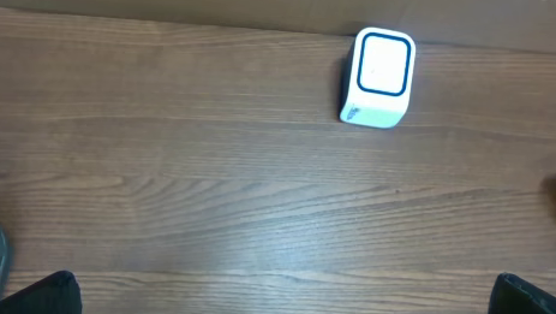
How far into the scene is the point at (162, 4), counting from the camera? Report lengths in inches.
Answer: Approximately 23.2 in
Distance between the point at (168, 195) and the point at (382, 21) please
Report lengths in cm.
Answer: Approximately 42.4 cm
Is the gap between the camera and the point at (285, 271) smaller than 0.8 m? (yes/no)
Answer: Yes
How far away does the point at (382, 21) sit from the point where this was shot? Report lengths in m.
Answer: Approximately 0.621 m
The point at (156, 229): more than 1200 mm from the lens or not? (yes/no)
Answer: No
